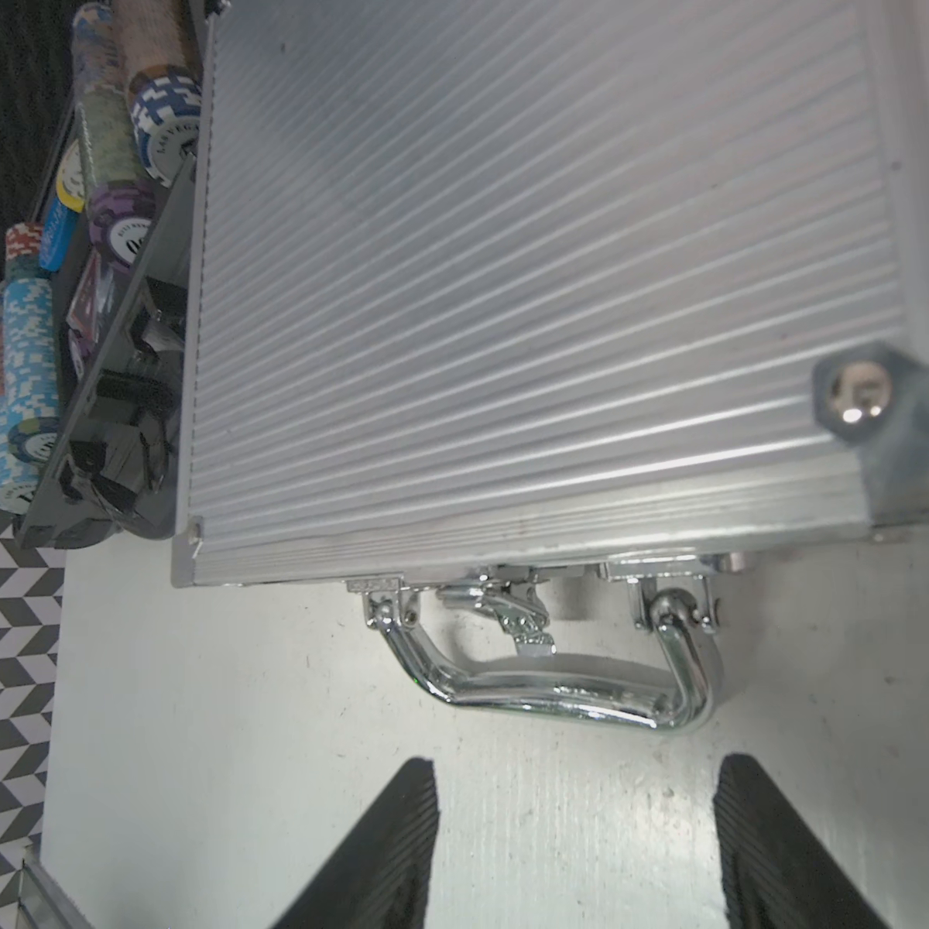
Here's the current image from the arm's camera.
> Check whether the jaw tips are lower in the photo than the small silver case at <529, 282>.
yep
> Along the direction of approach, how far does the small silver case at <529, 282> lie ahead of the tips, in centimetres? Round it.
about 4 cm
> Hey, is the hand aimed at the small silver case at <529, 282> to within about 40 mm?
nope
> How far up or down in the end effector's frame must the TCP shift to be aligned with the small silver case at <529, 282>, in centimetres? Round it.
up 7 cm
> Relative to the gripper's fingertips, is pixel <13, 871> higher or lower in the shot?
lower
